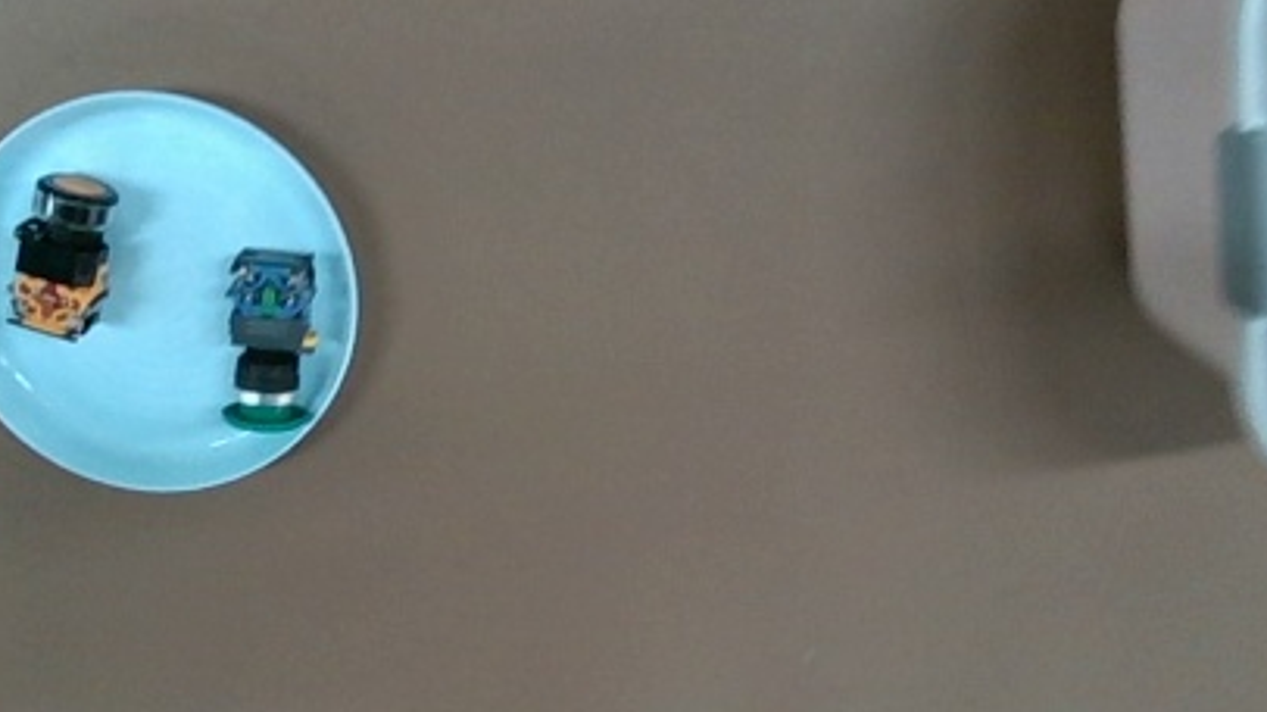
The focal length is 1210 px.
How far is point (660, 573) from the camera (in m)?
0.597
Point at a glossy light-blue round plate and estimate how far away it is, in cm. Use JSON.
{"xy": [120, 404], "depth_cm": 56.8}
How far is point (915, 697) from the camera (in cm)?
61.9
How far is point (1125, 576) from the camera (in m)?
0.600
